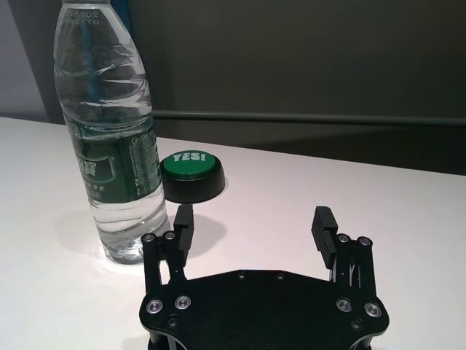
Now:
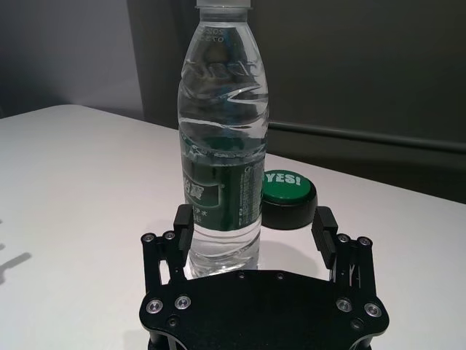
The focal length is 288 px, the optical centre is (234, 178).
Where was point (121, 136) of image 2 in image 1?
[22, 140]
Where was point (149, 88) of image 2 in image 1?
[50, 88]
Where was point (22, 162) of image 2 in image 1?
out of view
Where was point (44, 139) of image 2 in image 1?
out of view
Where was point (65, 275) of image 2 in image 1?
out of view
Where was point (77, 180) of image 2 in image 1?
out of view
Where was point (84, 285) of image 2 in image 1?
out of view
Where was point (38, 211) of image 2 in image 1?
out of view
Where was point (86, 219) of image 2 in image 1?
out of view
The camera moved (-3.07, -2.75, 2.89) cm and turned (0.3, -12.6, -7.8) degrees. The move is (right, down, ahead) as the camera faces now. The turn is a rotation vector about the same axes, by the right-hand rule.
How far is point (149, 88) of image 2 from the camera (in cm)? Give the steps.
In image 1: (50, 88)
Lens distortion: small
With the camera's turn undone = (50, 88) rotated by (-0.3, 12.6, 7.8) degrees = (141, 81)
Shift in x = 141 − 149 = -8 px, too small to triangulate
Depth ≈ 66.7 cm
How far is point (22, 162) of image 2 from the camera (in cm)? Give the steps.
In image 1: out of view, so can't triangulate
Depth ≈ 45.5 cm
